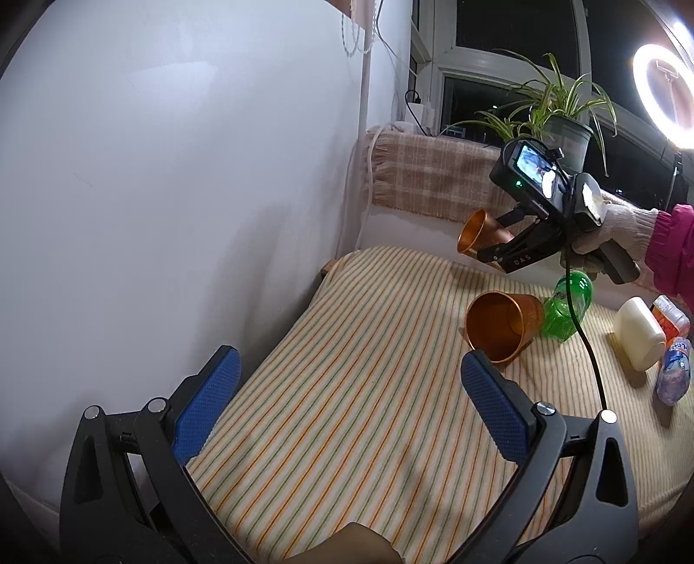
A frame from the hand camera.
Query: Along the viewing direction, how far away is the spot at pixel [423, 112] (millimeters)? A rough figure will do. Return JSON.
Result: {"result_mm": 522}
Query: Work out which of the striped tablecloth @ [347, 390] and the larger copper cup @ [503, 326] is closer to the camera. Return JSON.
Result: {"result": "striped tablecloth"}
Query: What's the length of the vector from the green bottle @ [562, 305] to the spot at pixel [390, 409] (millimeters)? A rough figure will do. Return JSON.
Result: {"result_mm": 241}
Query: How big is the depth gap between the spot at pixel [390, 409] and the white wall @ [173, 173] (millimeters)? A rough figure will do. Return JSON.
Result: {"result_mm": 43}
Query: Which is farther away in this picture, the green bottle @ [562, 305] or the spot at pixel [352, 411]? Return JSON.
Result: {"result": "green bottle @ [562, 305]"}
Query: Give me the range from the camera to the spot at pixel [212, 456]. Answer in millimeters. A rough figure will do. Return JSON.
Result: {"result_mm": 144}
